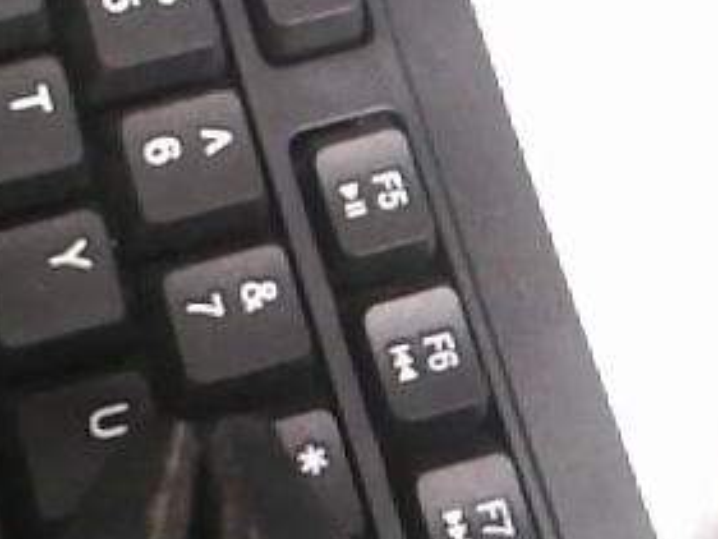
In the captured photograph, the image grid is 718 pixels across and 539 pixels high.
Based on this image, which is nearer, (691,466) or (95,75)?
(95,75)

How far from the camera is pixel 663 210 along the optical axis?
0.179m

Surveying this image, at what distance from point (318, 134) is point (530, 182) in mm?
25

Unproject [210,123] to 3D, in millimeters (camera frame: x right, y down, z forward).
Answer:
(-17, -17, 142)

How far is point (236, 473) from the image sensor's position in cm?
10.2

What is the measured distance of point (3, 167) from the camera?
13.7 cm

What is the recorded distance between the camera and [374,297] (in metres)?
0.144

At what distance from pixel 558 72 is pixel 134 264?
71 mm

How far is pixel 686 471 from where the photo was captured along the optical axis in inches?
6.78

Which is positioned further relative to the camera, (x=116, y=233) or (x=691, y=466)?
(x=691, y=466)

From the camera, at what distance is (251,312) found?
13.9cm

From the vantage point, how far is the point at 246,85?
5.80 inches

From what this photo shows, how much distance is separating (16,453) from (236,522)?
47 mm

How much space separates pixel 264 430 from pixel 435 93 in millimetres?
55

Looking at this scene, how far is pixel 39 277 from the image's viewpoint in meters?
0.136

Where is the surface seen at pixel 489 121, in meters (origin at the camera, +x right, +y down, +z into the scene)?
(0.015, -0.018, 0.151)

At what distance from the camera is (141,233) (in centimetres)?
14.0

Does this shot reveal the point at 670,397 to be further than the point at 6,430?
Yes

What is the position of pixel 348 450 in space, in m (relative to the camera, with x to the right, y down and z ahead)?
(-0.001, 0.020, 0.141)

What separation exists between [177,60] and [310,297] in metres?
0.031

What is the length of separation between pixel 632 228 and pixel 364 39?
0.050 metres
